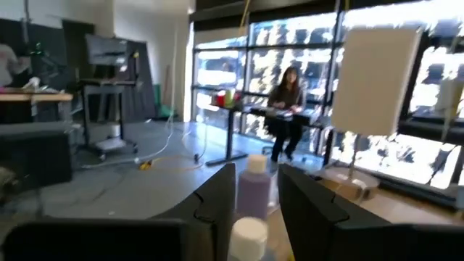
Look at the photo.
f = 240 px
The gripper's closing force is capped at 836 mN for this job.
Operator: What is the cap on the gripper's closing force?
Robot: The closing force is capped at 836 mN.
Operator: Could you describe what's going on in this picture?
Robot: A dark gripper reaches in from the bottom of the frame, with a white-capped bottle between its jaws. Behind it is a bright, workshop-like room with large windows, desks and cables on a grey floor. A person with long dark hair is at a desk near the windows.
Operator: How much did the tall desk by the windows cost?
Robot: Can't tell the price from a photo.
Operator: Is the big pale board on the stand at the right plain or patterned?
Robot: Plain, with no visible pattern.
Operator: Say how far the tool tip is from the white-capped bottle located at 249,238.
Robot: The white-capped bottle located at 249,238 lies roughly 88 mm from the fingertips.
